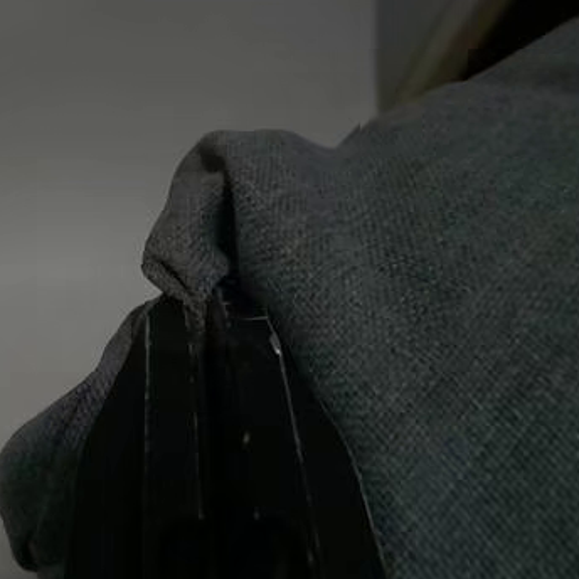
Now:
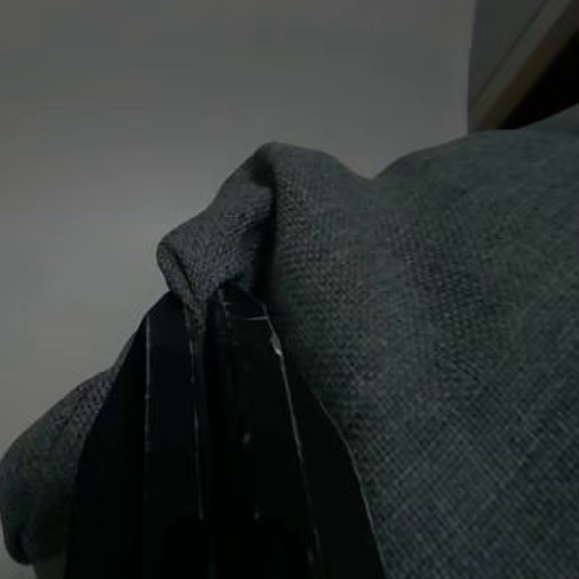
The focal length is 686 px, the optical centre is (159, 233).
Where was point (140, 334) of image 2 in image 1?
on the gripper
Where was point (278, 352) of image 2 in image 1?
on the gripper
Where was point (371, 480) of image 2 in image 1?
on the gripper
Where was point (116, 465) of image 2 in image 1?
on the gripper
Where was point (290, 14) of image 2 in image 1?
[102, 14]
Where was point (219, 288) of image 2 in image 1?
on the gripper
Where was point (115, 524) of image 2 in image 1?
on the gripper
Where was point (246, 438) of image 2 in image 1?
on the gripper
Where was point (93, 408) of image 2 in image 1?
on the gripper
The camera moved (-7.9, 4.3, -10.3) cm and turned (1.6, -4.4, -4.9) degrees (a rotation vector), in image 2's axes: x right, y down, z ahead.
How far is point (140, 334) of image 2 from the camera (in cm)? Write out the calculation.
Same point in image 1: it moves with the camera, so can't triangulate
Depth: about 9.5 cm
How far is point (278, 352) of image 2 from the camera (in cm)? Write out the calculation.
Same point in image 1: it moves with the camera, so can't triangulate
Depth: about 8.7 cm
